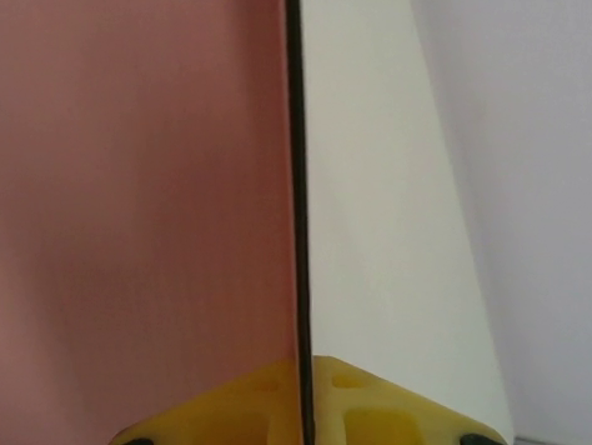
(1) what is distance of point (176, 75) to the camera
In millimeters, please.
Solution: I'd say 192 millimeters.
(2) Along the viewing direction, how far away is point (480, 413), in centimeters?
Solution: Somewhere near 48.2 centimeters.
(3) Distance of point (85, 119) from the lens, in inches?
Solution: 6.5 inches from the camera.
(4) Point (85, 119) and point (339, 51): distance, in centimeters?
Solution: ~18.6 centimeters
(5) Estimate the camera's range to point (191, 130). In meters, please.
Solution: Approximately 0.198 meters.
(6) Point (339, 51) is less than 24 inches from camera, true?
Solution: yes
